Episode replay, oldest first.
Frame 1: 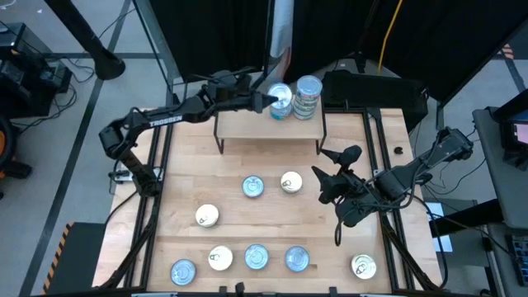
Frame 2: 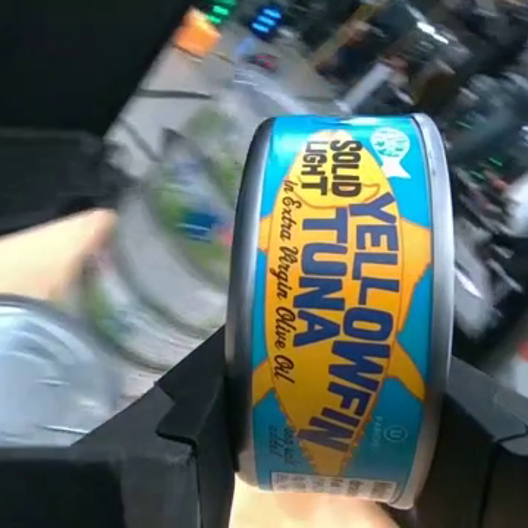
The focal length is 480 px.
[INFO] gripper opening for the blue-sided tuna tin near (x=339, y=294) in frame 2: 1.3 inches
